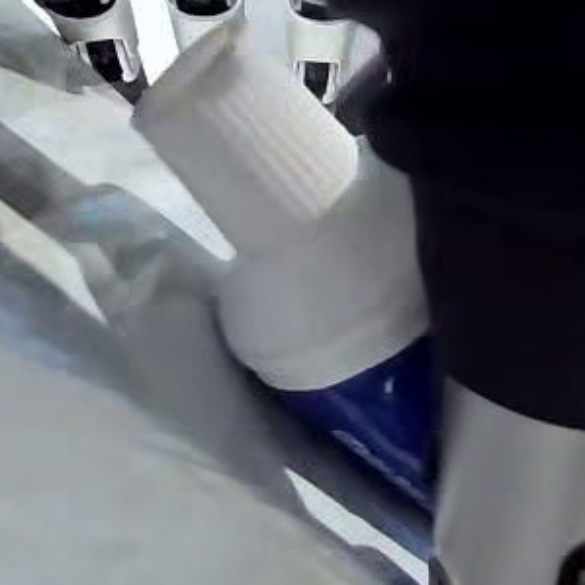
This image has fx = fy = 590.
Q: What's the z-distance of the white ribbed tube cap near <249, 141> from the camera?
A: approx. 8.2 cm
Q: Quick check: width of the white ribbed tube cap near <249, 141>?
A: approx. 2.3 cm
